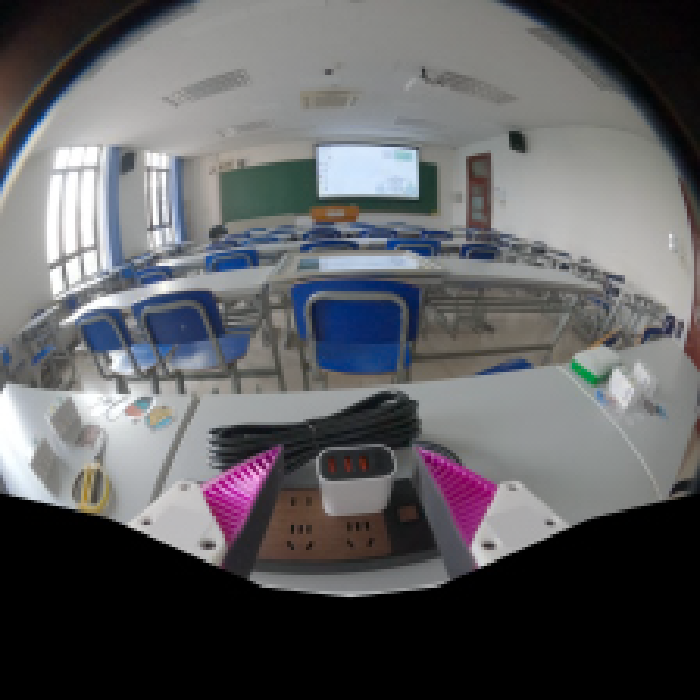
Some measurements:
the white desk located at <532, 423> distance from viewpoint: 28 cm.
distance the white charger located at <354, 473> to the spot at pixel <570, 351>: 283 cm.
brown power strip in frame: True.
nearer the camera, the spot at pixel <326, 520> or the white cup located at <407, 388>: Not in this picture.
